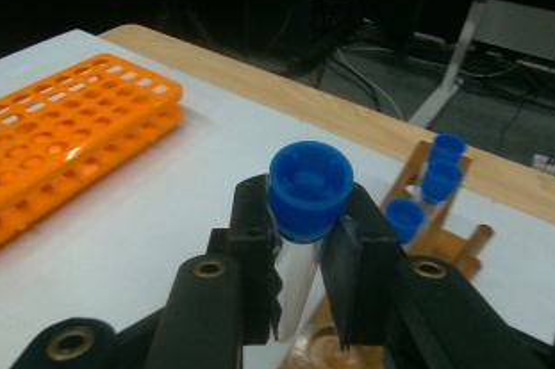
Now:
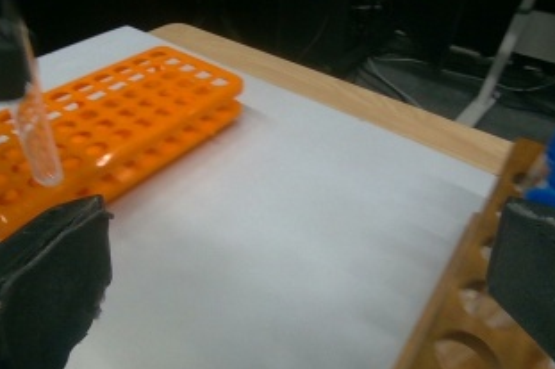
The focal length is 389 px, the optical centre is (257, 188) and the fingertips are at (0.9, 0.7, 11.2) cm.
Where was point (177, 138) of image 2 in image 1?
[117, 146]
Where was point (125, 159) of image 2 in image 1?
[64, 170]
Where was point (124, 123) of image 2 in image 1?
[61, 135]
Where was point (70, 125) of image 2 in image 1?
[7, 139]
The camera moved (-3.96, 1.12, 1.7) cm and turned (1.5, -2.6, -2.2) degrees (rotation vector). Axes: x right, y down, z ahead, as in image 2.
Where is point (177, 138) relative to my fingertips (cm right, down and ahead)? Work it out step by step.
Match in image 1: (117, 146)
Lens distortion: small
Corrected for the turn = (117, 146) rotated by (-1.5, 2.6, 2.2) degrees = (138, 152)
Parallax in x = 138 - 177 = -39 px
Pixels from centre = 138 - 257 = -119 px
Depth = (focal length · move right - pixels from centre · move ahead) / parallax = (389 · (-3.96) - (-119) · 1.7) / (-39) = (-1540.44 - (-202.3)) / (-39) = -1338.14 / (-39) = 34.3 cm
Right of the camera = (x - centre x) · depth / focal length = (177 - 257) · 34.3 / 389 = -7.1 cm
Down from the camera = (y - centre y) · depth / focal length = (138 - 188) · 34.3 / 389 = -4.4 cm
Offset = (right, down, depth) - fingertips = (-7.1, -4.4, 34.3) - (0.9, 0.7, 11.2) = (-8.0, -5.1, 23.1) cm
Between the fingers? no
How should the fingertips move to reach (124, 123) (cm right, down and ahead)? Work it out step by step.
Match in image 1: (61, 135)
Lens distortion: small
Corrected for the turn = (61, 135) rotated by (-1.5, 2.6, 2.2) degrees = (85, 139)
Parallax in x = 85 - 124 = -39 px
Pixels from centre = 85 - 257 = -172 px
Depth = (focal length · move right - pixels from centre · move ahead) / parallax = (389 · (-3.96) - (-172) · 1.7) / (-39) = (-1540.44 - (-292.4)) / (-39) = -1248.04 / (-39) = 32.0 cm
Right of the camera = (x - centre x) · depth / focal length = (124 - 257) · 32.0 / 389 = -10.9 cm
Down from the camera = (y - centre y) · depth / focal length = (123 - 188) · 32.0 / 389 = -5.3 cm
Offset = (right, down, depth) - fingertips = (-10.9, -5.3, 32.0) - (0.9, 0.7, 11.2) = (-11.8, -6.0, 20.8) cm
Between the fingers? no
